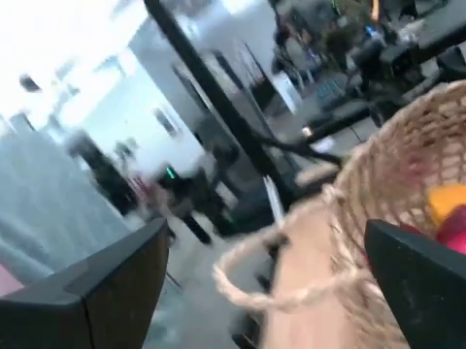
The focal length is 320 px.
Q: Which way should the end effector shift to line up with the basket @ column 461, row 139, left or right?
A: Confirmed: right.
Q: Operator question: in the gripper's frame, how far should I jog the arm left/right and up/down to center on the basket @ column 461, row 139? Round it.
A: It's 28 centimeters right and 4 centimeters down in the gripper's frame.
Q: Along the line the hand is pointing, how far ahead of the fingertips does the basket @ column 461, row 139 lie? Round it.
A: Around 31 centimeters to go.
